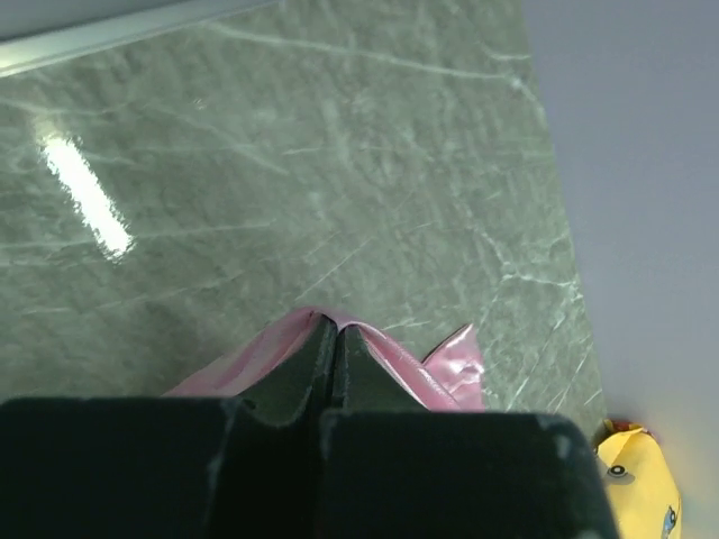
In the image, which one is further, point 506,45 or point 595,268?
point 595,268

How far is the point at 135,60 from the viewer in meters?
0.252

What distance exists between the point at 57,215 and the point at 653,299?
638mm

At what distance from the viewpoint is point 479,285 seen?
0.471 m

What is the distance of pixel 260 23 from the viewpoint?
297mm

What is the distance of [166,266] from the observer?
0.886 ft

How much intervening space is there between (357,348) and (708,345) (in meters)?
0.622

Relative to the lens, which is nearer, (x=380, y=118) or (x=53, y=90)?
(x=53, y=90)

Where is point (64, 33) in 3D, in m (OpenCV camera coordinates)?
(-0.155, -0.126, 0.230)

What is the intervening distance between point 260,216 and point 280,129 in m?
0.064

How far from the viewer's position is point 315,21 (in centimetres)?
32.3

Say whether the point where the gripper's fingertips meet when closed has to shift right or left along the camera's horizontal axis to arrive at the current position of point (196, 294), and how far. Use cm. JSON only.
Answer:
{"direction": "left", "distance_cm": 9.8}

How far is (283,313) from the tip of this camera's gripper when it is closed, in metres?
0.182

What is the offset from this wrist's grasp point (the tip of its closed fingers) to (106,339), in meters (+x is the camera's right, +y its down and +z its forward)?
(-0.140, 0.021, 0.103)

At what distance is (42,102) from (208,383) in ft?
0.592

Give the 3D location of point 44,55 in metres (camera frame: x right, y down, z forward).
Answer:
(-0.162, -0.112, 0.225)

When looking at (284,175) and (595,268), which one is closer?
(284,175)

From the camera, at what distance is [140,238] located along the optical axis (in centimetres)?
26.0

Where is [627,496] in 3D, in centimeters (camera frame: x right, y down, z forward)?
(37.7, 31.4, 60.8)

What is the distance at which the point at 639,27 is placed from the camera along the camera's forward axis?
0.427m

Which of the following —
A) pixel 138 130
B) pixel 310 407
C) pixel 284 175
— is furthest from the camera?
pixel 284 175

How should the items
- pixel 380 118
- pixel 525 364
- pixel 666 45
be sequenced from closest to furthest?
pixel 380 118, pixel 666 45, pixel 525 364

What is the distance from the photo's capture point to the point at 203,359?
289 millimetres

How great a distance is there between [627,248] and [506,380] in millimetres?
232

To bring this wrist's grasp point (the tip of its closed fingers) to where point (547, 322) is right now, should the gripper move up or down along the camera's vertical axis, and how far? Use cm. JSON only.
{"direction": "down", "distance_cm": 4.8}

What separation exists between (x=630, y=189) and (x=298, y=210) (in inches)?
16.26

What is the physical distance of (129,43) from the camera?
0.818 feet
